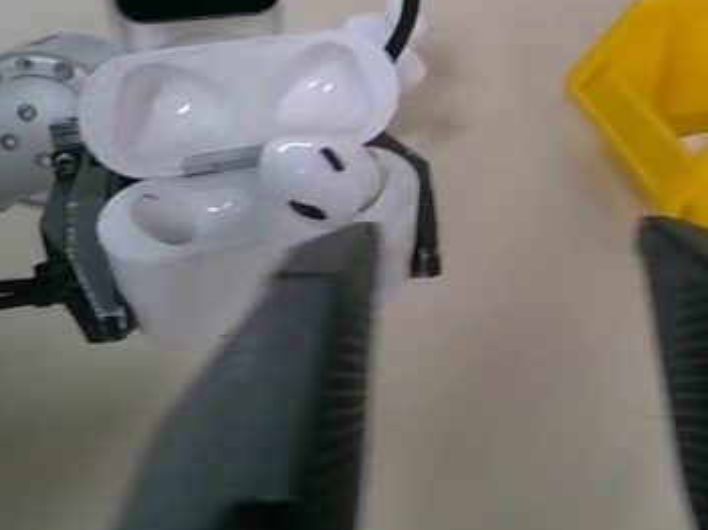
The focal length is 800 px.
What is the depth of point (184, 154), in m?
0.162
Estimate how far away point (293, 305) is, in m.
0.075
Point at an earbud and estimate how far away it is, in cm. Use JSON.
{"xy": [323, 184], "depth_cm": 14.4}
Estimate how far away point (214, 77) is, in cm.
16.5
